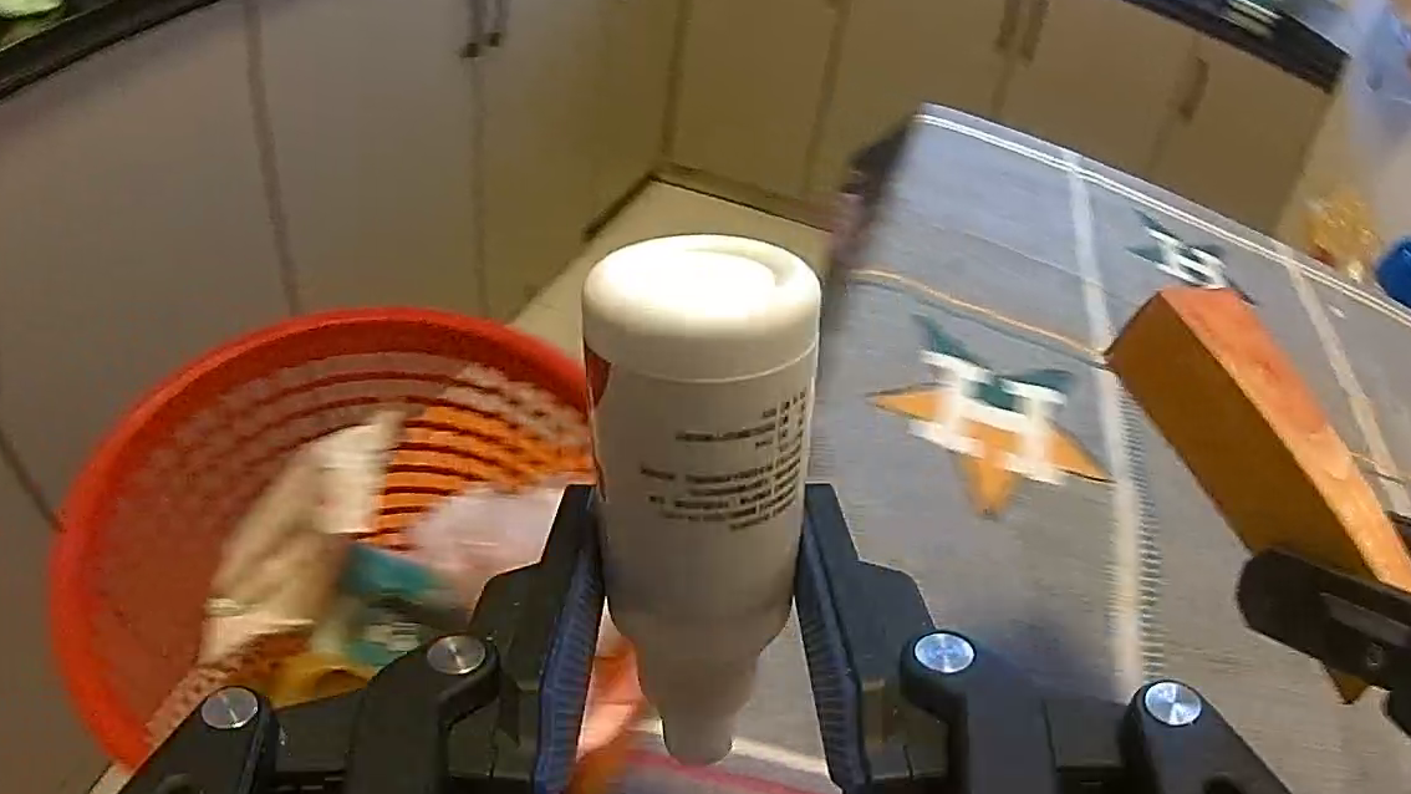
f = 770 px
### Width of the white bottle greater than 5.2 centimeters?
No.

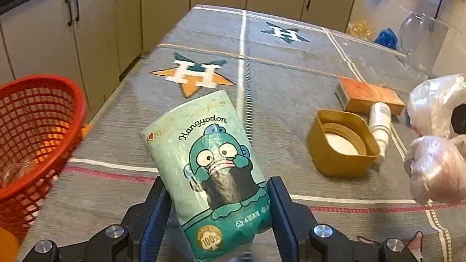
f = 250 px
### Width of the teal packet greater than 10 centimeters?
No.

